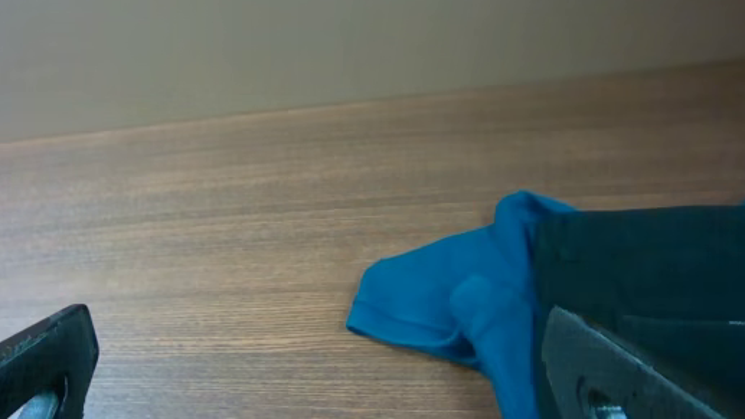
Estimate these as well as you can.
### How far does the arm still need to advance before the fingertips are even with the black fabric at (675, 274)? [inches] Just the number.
6.0

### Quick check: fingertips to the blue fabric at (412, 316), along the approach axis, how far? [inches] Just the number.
6.3

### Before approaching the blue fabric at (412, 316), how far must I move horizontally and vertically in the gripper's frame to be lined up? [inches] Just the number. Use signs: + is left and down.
-2.1, 5.7

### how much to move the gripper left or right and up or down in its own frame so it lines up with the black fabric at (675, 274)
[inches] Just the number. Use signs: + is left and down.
-8.1, 4.2

